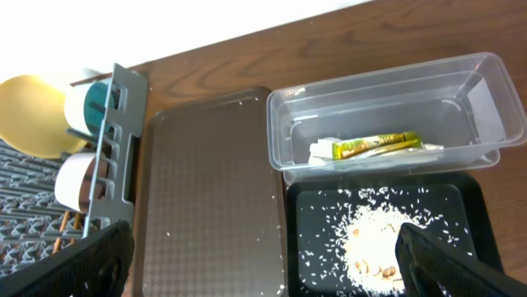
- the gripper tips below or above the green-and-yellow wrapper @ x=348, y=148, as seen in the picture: below
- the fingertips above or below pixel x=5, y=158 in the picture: below
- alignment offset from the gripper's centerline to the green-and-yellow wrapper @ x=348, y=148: right 0.138m, then down 0.108m
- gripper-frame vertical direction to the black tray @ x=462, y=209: down
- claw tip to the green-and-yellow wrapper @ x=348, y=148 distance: 0.361m
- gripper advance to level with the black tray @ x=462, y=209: 0.242m
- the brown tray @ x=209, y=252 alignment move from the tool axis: left 0.094m, then down 0.297m
